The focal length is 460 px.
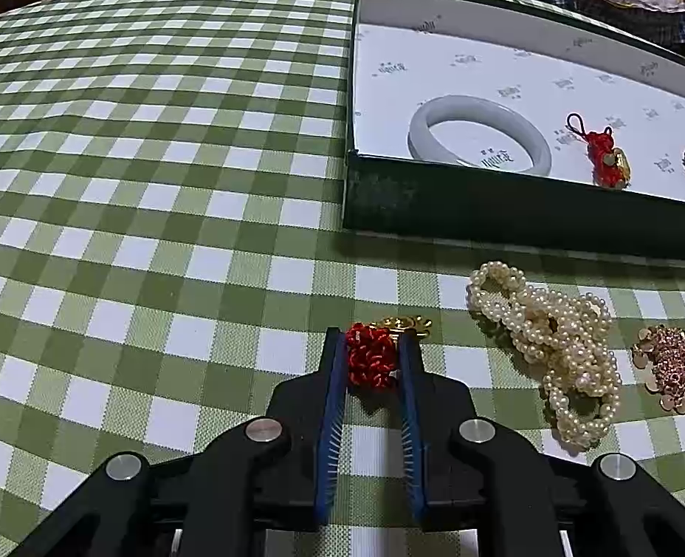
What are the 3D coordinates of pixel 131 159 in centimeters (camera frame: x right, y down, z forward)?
(-9.3, -4.9, 17.8)

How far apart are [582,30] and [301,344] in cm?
31.1

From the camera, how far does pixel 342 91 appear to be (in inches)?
8.79

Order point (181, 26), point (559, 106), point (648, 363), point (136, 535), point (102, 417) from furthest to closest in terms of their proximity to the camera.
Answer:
point (181, 26), point (559, 106), point (648, 363), point (102, 417), point (136, 535)

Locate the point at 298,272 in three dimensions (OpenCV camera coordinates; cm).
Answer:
(-1.5, -0.2, 15.1)

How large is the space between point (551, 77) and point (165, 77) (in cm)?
24.5

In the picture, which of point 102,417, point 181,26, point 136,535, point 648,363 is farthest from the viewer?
point 181,26

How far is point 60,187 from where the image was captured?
163 millimetres

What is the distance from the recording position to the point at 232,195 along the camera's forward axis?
0.556ft

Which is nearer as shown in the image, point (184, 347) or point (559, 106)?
point (184, 347)

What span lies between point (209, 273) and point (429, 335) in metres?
0.074

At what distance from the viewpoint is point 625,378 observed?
0.440ft

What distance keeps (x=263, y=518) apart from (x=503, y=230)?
0.132 meters

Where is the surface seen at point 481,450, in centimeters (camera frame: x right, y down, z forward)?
(2.3, 2.9, 7.1)

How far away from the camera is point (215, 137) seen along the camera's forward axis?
7.50 inches

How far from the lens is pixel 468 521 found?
2.54 inches

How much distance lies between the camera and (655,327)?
0.478 ft

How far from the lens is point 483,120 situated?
0.211 m

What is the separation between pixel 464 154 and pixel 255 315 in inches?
4.77

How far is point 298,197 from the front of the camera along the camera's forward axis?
17.2cm

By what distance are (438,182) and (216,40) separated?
19.5 centimetres

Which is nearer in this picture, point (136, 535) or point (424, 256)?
point (136, 535)

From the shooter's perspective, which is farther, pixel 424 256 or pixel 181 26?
pixel 181 26
